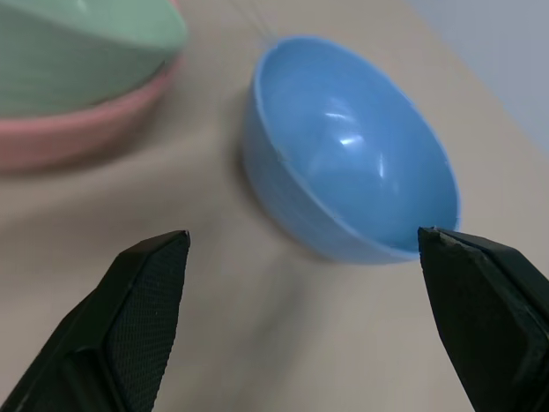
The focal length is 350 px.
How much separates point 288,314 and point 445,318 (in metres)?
0.110

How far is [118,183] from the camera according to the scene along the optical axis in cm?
16.8

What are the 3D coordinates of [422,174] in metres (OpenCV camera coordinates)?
(0.105, -0.023, 0.247)

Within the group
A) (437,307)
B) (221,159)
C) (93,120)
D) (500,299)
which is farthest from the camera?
(221,159)

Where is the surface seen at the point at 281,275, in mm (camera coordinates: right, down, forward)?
(4, 39, 193)

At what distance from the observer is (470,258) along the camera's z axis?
0.074 m

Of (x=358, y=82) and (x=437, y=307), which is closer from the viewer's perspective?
(x=437, y=307)

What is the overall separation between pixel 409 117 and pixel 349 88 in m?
0.049

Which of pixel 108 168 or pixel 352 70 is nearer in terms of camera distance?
pixel 108 168

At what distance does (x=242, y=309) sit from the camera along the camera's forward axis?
17.2 centimetres

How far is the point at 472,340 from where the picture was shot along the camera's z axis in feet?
0.233

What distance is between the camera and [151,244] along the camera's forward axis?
0.083 meters

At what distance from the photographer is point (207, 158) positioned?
7.93 inches

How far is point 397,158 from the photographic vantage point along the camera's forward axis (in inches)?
10.04

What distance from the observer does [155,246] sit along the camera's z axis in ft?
0.265

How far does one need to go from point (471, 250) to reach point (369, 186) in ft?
0.586

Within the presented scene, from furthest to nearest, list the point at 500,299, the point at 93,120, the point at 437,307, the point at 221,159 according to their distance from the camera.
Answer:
the point at 221,159, the point at 93,120, the point at 437,307, the point at 500,299

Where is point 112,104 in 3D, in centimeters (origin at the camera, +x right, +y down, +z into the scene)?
(-6.4, -4.0, 13.6)

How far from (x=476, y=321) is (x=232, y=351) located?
0.115m

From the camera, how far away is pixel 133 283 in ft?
0.220

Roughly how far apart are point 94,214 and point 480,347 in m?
0.152

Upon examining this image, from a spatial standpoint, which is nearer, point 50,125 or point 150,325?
point 150,325

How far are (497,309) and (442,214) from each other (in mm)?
167
